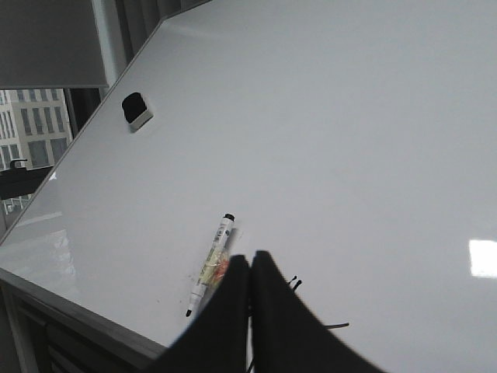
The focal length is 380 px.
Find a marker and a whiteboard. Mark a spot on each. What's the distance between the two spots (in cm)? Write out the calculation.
Marker: at (213, 260), depth: about 45.6 cm
Whiteboard: at (331, 123), depth: about 50.9 cm
Gap across the image: about 23.0 cm
Depth gap = 50.9 - 45.6 = 5.3 cm
Distance = sqrt(gap across the image^2 + depth gap^2) = sqrt(23.0^2 + 5.3^2) = 23.6 cm
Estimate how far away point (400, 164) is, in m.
0.416
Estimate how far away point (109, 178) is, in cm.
77.2
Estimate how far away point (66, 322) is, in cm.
59.4
